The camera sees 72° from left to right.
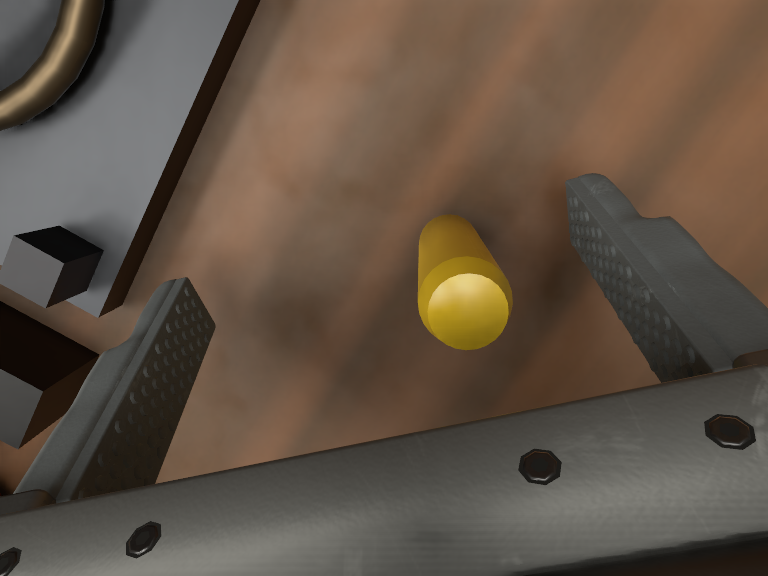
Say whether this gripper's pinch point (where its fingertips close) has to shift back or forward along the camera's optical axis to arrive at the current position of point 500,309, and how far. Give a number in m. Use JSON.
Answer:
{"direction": "back", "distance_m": 0.051}

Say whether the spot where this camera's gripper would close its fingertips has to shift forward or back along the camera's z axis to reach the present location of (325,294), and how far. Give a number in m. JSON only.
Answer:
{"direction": "forward", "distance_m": 0.032}

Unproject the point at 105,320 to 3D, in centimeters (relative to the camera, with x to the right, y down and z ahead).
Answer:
(-10.4, 1.2, 19.5)

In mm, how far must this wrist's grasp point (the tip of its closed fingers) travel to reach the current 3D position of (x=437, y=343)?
49

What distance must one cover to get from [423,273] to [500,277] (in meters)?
0.018

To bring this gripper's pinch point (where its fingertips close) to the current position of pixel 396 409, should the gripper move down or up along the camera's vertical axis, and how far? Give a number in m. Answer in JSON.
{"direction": "down", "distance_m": 0.054}

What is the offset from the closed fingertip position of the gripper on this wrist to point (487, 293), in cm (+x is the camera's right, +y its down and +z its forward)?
(2.3, 1.0, -5.1)

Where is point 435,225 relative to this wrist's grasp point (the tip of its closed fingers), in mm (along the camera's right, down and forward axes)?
(18, -10, 6)

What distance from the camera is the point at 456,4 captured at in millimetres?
159

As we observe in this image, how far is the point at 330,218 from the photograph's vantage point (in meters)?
0.179

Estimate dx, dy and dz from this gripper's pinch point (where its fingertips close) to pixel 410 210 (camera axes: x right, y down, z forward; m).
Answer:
(0.011, -0.017, 0.022)

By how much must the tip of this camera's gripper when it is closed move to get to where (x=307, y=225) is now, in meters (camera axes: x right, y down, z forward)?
(-0.024, -0.013, 0.026)

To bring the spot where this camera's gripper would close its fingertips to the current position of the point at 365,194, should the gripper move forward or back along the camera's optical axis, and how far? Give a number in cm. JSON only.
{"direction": "forward", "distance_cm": 2.2}

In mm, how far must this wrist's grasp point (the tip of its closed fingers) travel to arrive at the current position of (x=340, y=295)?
36

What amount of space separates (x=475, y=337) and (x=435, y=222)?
6.8 centimetres

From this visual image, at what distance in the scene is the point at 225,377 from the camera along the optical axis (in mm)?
198

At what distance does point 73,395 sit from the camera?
196 millimetres

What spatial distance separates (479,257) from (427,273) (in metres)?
0.011

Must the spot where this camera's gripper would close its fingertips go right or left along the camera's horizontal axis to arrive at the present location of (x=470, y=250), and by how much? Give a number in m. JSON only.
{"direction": "right", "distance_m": 0.021}

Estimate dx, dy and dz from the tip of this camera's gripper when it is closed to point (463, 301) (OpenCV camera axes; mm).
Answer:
(18, 11, -51)
